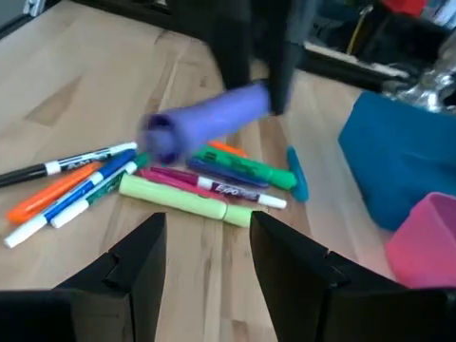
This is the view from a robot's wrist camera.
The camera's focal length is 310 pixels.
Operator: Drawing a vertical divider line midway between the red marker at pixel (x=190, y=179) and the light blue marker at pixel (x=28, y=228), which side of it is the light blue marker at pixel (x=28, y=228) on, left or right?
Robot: left
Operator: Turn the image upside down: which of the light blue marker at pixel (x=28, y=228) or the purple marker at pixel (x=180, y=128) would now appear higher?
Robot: the light blue marker
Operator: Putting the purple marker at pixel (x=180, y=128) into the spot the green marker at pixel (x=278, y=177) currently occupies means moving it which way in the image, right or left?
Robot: right
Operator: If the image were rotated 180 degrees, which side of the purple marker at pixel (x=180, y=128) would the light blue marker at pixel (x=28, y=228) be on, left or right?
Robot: right
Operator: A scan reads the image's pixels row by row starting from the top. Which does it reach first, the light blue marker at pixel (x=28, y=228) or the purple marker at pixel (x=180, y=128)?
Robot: the purple marker
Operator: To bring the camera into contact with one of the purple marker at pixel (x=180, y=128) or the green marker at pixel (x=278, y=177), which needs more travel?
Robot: the green marker
